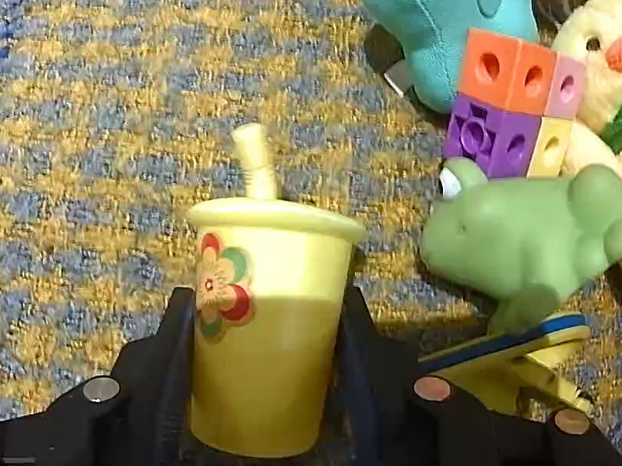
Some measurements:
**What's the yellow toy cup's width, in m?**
0.032 meters

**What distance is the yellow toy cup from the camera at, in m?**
0.100 meters

